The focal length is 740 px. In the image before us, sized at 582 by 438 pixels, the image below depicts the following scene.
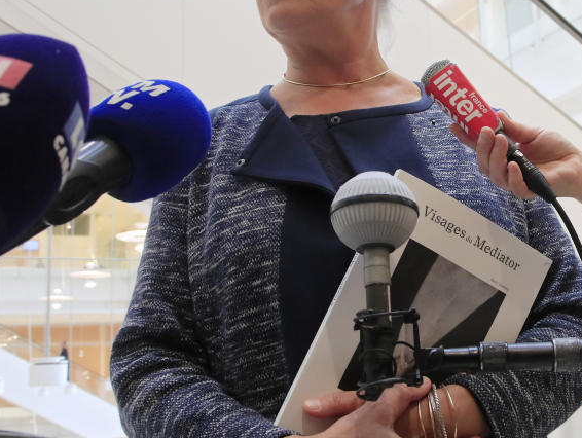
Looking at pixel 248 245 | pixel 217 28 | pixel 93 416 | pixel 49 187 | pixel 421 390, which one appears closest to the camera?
pixel 49 187

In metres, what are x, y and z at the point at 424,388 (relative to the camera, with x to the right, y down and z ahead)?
(0.12, 0.15, 0.64)

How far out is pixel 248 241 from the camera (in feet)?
2.50

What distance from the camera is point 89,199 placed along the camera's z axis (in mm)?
361

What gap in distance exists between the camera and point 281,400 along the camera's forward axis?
28.7 inches

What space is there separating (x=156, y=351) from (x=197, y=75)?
1642 mm

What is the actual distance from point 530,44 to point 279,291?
3.36 metres

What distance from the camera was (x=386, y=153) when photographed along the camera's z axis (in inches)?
32.1

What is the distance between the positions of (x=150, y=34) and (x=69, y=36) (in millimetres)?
235

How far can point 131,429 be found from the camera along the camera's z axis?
2.35ft

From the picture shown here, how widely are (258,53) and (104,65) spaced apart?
483 millimetres

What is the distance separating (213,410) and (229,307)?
4.6 inches

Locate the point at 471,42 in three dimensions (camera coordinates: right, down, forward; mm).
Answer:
(723, -706, 2912)

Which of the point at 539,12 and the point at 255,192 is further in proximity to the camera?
the point at 539,12

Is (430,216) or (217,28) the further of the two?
(217,28)

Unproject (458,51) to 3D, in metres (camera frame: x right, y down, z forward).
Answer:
(0.66, -0.66, 2.87)

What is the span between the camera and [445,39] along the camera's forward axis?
9.39ft

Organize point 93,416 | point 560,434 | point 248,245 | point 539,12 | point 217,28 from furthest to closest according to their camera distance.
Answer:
1. point 93,416
2. point 539,12
3. point 217,28
4. point 560,434
5. point 248,245

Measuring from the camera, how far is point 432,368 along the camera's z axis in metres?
0.53

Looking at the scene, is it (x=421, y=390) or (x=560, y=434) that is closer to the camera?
(x=421, y=390)

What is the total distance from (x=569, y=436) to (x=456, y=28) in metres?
1.69

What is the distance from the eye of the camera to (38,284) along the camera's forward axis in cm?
618

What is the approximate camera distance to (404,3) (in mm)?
2773
